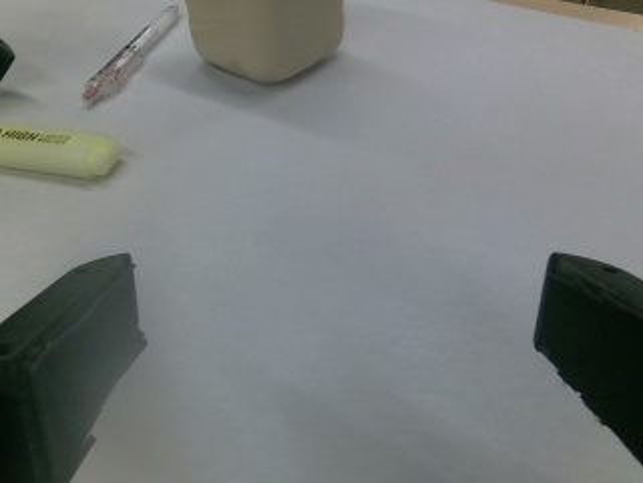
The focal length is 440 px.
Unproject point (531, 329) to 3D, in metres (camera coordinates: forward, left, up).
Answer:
(0.153, -0.071, -0.030)

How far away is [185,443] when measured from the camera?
123mm

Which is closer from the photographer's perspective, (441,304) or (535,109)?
(441,304)

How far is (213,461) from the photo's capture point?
0.120 meters

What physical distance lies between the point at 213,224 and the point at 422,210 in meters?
0.090

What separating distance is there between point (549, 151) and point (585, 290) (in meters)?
0.169

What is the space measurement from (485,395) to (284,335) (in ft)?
0.215

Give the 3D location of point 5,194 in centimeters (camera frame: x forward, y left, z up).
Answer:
(19.5, 14.8, 2.2)

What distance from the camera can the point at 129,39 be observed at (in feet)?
1.034

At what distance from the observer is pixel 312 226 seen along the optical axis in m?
0.184

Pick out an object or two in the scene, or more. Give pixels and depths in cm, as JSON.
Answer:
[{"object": "cup", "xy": [266, 35], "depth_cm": 23.7}]

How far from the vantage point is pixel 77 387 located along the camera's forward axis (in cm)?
6.4

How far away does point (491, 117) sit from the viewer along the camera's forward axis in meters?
0.244

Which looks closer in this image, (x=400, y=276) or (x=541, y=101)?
(x=400, y=276)

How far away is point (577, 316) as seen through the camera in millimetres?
81

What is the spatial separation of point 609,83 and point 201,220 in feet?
0.839

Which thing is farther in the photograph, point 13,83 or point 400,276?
point 13,83

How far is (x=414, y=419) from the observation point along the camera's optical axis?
130mm
